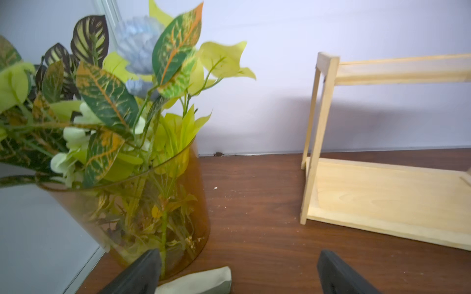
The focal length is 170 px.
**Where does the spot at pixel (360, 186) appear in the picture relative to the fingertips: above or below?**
The spot at pixel (360, 186) appears above the fingertips in the picture.

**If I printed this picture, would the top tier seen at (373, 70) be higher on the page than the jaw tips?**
Yes.

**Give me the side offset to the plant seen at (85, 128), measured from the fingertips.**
For the plant seen at (85, 128): 11.9 cm left.

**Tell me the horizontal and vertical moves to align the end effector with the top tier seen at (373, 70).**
I'd say 14.8 cm right and 8.5 cm up.

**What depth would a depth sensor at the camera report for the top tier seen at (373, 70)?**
Around 17.7 cm.

